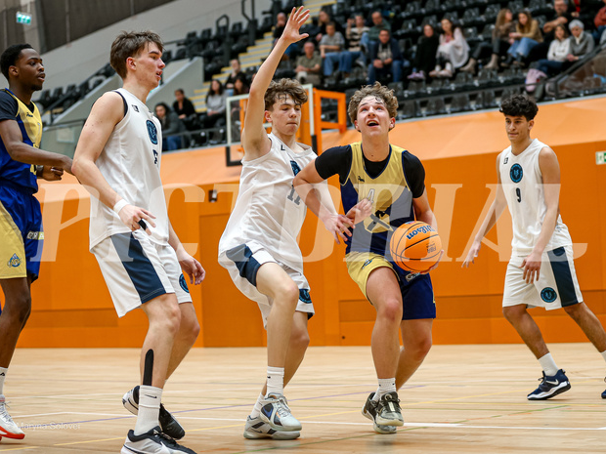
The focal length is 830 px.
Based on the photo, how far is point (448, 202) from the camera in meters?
11.6

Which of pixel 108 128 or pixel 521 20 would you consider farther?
pixel 521 20

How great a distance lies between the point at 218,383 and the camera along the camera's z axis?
7540mm

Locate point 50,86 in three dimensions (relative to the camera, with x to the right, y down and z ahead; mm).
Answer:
(-6670, -3716, 22087)

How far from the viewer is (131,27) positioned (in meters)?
21.2

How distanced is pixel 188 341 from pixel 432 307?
1.27m

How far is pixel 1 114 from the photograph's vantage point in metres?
4.46

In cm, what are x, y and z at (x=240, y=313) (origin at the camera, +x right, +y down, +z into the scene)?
(-99, 139, 1337)

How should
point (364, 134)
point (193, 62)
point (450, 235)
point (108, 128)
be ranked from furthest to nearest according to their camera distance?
point (193, 62) > point (450, 235) > point (364, 134) > point (108, 128)

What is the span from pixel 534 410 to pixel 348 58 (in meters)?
10.9

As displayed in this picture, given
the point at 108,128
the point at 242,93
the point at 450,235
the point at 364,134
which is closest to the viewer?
the point at 108,128

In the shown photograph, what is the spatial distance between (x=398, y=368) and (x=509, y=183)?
6.69 feet

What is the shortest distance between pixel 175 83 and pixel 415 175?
14.2 m

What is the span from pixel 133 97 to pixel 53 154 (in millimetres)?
678

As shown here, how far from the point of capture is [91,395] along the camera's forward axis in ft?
21.7

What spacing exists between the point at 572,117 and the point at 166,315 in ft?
29.1

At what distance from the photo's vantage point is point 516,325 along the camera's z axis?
5.62 meters

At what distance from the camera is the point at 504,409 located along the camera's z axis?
4.84 meters

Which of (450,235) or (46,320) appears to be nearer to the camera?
(450,235)

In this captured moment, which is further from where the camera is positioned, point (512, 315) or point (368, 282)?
point (512, 315)

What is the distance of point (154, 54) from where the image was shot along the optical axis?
387 cm

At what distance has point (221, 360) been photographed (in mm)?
10660

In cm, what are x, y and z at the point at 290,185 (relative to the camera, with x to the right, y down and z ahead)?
(-7, -23, 463)
